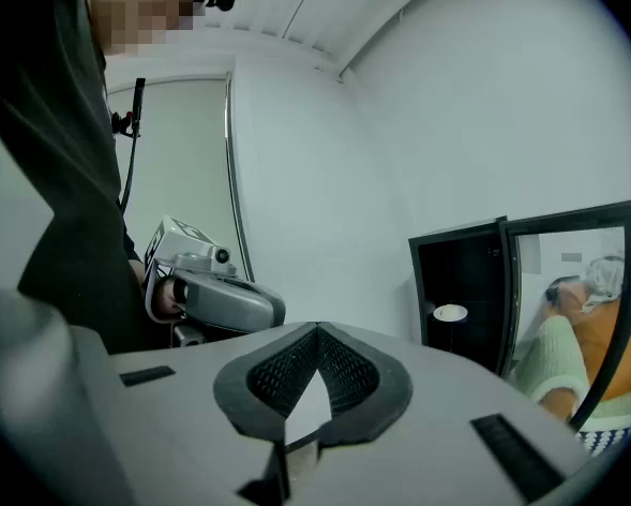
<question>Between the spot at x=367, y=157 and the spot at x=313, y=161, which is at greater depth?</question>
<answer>the spot at x=367, y=157</answer>
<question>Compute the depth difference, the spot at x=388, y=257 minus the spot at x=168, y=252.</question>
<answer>35.2 inches</answer>
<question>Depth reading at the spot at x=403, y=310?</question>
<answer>42.3 inches</answer>
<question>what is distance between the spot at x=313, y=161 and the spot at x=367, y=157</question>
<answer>20.4 inches</answer>
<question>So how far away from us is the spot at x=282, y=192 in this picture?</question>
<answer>29.3 inches</answer>
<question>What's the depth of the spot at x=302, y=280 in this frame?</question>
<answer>29.5 inches</answer>
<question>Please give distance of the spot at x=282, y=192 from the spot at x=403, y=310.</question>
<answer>44.5 inches</answer>
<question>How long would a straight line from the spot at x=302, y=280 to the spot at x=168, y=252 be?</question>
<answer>24.6 inches</answer>
